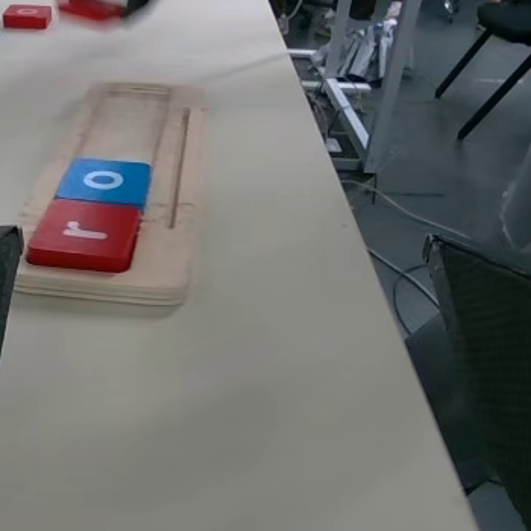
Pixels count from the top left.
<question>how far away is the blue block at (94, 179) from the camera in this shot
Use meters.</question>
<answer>Approximately 0.214 m</answer>
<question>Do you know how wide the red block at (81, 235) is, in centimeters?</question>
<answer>Approximately 3.2 cm</answer>
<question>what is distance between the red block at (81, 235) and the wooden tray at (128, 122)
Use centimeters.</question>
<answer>Approximately 10.2 cm</answer>
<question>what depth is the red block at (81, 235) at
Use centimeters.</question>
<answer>Approximately 18.5 cm</answer>
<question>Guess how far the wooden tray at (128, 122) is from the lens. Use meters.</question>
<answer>Approximately 0.274 m</answer>
